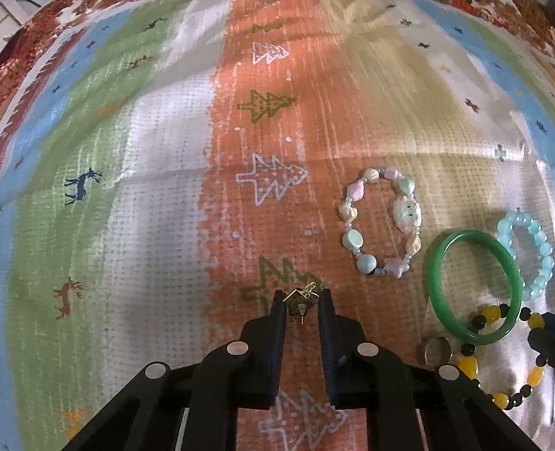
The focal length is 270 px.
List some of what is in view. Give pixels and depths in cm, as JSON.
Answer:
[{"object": "small gold earring", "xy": [302, 295], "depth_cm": 13.1}, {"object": "striped cloth", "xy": [158, 208], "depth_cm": 15.2}]

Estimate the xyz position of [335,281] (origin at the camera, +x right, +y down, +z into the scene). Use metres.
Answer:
(0.030, 0.029, 0.135)

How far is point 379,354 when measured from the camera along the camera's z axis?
70mm

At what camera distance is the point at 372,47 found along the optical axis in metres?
0.223

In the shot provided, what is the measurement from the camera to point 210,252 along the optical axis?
141 millimetres

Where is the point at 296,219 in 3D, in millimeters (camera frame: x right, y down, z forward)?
(11, -3, 149)

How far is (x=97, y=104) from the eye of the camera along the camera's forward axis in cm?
19.6

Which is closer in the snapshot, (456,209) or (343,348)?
(343,348)

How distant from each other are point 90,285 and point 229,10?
1.107 ft

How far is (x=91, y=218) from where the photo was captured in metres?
0.149

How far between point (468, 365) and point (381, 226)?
0.325 feet

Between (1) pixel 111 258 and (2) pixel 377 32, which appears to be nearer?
(1) pixel 111 258

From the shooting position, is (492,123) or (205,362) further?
(492,123)

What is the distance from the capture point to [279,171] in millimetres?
162

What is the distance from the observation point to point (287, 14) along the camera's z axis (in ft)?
0.816

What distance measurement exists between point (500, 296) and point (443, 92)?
18.7 centimetres

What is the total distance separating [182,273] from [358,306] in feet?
0.313

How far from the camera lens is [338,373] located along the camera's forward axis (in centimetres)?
6.8
